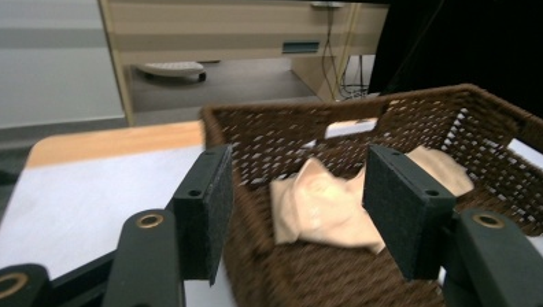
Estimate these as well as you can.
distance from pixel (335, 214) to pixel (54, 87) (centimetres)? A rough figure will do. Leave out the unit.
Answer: 142
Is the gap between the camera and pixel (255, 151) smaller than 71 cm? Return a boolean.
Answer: true
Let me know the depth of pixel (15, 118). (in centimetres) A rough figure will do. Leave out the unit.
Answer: 129
